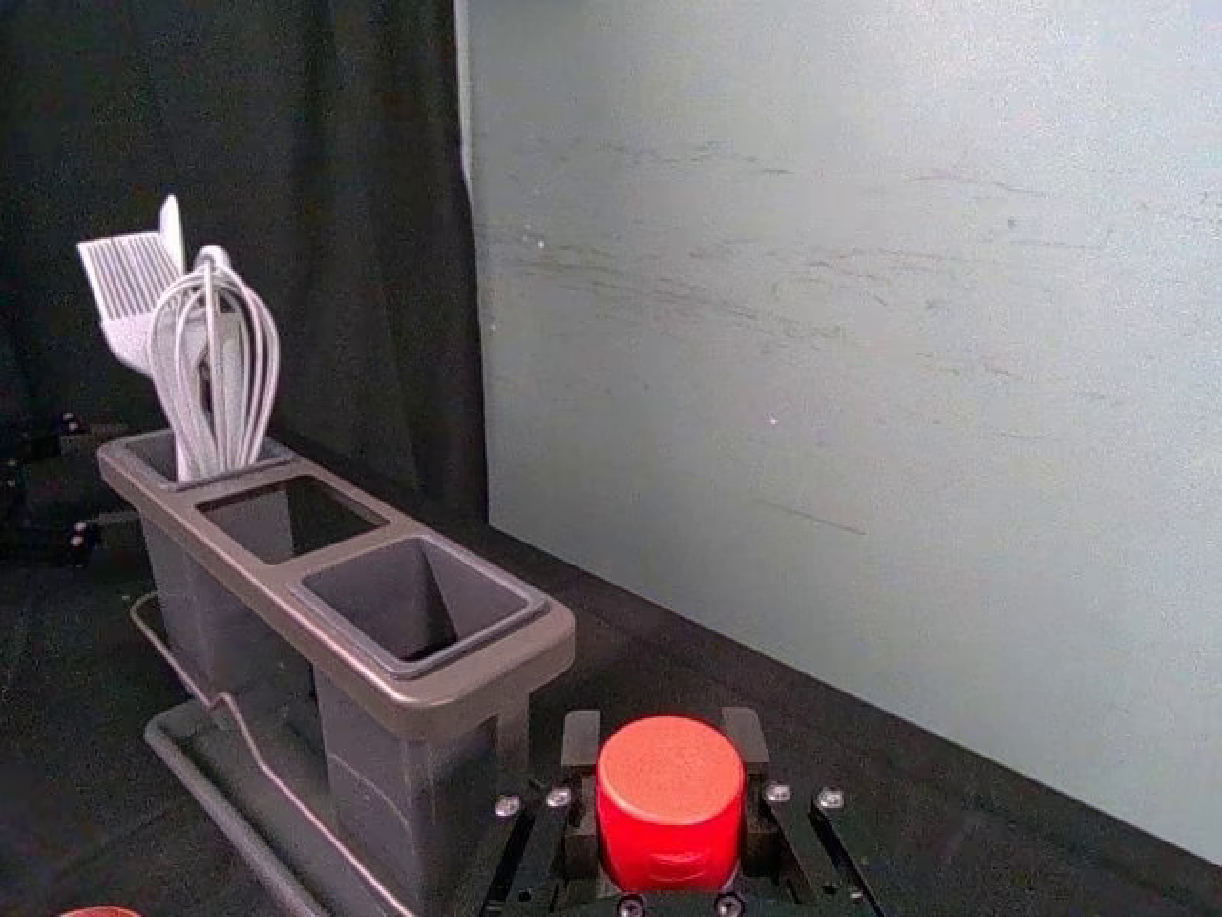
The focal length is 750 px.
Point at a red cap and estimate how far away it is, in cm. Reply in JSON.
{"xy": [669, 788], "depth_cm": 13.1}
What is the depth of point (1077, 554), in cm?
61.2
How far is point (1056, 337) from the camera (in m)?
0.578
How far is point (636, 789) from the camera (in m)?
0.130
